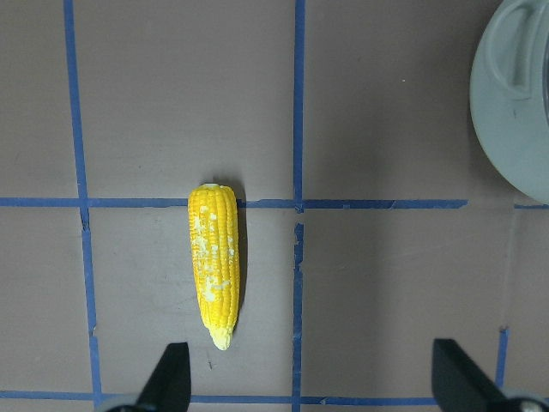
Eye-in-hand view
Query: In 3D, how far are the fingertips from the corn in millimetres?
Result: ~253 mm
